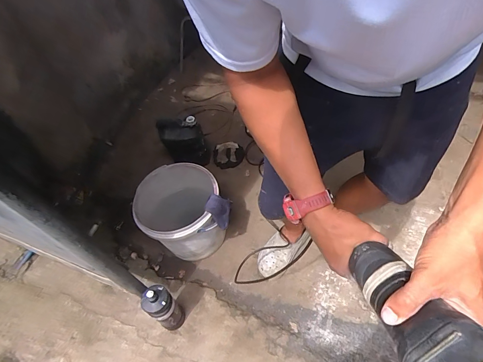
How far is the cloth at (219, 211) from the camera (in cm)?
101.6
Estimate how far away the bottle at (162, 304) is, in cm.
94.7
